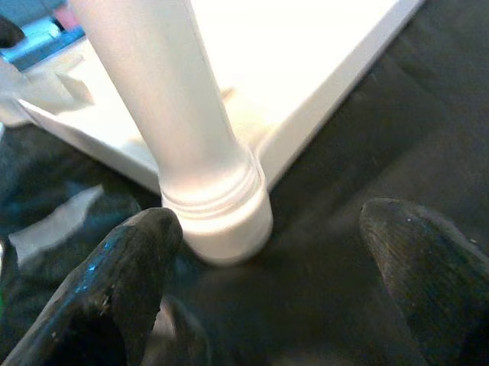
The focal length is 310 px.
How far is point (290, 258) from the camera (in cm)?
14.3
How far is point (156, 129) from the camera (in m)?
0.11
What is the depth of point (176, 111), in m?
0.11
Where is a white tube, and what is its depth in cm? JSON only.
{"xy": [147, 42], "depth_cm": 9.6}
